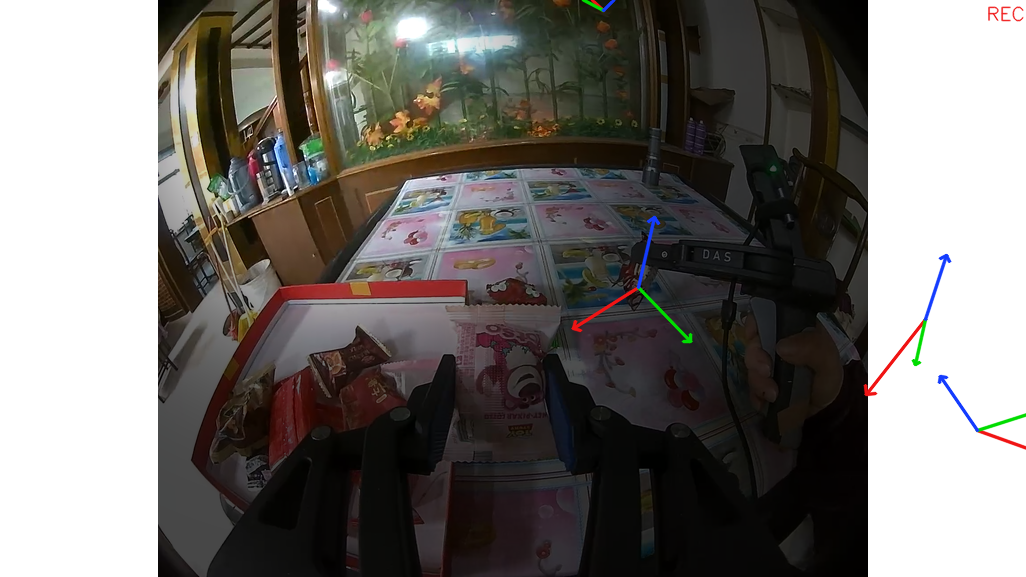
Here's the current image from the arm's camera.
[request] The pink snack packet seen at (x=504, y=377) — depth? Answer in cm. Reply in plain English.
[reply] The pink snack packet seen at (x=504, y=377) has a depth from the camera of 10.6 centimetres.
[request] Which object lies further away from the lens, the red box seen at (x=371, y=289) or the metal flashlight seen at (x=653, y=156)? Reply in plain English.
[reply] For the red box seen at (x=371, y=289) versus the metal flashlight seen at (x=653, y=156), the deeper object is the metal flashlight.
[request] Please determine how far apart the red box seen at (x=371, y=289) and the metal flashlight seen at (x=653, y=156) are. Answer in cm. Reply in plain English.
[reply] The segment joining the red box seen at (x=371, y=289) and the metal flashlight seen at (x=653, y=156) has a length of 67.7 centimetres.
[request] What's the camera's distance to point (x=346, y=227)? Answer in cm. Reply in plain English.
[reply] Point (x=346, y=227) sits 137.3 centimetres from the camera.
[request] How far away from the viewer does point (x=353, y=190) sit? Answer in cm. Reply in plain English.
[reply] From where the picture was taken, point (x=353, y=190) is about 127.0 centimetres away.
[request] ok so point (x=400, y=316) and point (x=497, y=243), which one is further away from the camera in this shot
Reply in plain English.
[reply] Of point (x=400, y=316) and point (x=497, y=243), the more remote from the camera is point (x=497, y=243).
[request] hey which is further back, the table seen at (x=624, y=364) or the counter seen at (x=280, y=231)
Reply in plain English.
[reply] Ranking the table seen at (x=624, y=364) and the counter seen at (x=280, y=231) by depth, the farther comes out as the counter.
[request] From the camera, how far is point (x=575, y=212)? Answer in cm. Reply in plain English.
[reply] Relative to the camera, point (x=575, y=212) sits at a depth of 46.1 centimetres.
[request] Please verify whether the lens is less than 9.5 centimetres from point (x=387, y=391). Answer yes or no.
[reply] No.
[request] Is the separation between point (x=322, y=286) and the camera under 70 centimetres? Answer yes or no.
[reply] Yes.
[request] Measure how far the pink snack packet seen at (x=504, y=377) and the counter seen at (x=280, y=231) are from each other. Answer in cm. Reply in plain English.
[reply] Measured in 3D, the distance from the pink snack packet seen at (x=504, y=377) to the counter seen at (x=280, y=231) is 170.2 centimetres.
